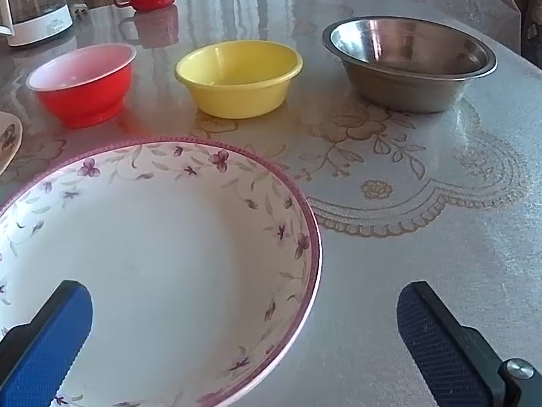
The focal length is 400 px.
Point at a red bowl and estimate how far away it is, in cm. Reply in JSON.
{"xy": [84, 86], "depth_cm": 32.0}
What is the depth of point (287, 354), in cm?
17.1
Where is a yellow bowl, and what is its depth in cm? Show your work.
Pixel: (217, 86)
Endpoints: (177, 79), (291, 79)
Size in pixels = 291 - 177 = 114 px
Physical size ≈ 9.5 cm
Distance = focal length × physical size / size in pixels = 400 × 9.5 / 114 = 33.3 cm
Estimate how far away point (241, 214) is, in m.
0.240
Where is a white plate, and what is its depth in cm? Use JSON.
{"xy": [192, 244], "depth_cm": 22.6}
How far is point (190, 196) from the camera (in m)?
0.258
